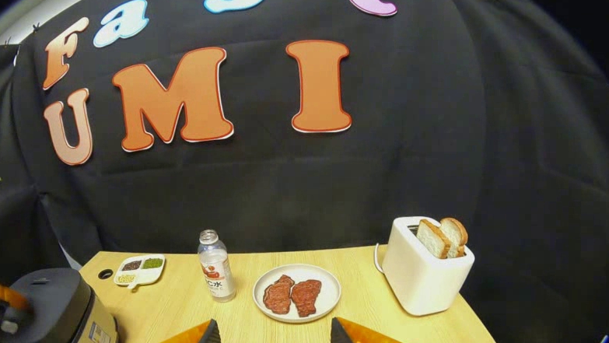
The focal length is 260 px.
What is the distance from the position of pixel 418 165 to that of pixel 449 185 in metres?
0.149

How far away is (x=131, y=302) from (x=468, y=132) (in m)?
1.133

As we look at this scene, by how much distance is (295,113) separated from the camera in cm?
63.6

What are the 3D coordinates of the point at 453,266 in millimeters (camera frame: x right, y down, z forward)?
(277, 175, 362)

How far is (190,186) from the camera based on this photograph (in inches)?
26.23

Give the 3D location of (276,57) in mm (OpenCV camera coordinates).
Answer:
(-61, -345, 591)

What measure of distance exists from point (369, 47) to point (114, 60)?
74.0cm

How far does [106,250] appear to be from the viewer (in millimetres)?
708

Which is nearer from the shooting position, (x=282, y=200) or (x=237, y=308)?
(x=237, y=308)

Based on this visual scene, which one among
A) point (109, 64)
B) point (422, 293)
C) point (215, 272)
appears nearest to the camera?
point (422, 293)

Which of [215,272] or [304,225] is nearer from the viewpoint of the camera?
[215,272]

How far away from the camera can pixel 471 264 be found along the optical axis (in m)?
0.368

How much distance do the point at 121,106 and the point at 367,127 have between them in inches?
27.98

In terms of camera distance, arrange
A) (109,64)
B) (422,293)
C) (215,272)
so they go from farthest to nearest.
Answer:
(109,64) > (215,272) > (422,293)

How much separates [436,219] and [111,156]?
1.082 meters

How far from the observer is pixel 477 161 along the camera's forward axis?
69.9cm

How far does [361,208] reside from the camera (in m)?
0.717

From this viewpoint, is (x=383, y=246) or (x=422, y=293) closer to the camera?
(x=422, y=293)

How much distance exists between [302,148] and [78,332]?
26.50 inches

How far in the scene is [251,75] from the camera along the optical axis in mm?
597

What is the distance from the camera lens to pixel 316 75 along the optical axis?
61.2cm

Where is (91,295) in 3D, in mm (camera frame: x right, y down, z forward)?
(-365, 225, 257)

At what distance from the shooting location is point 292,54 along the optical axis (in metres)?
0.590
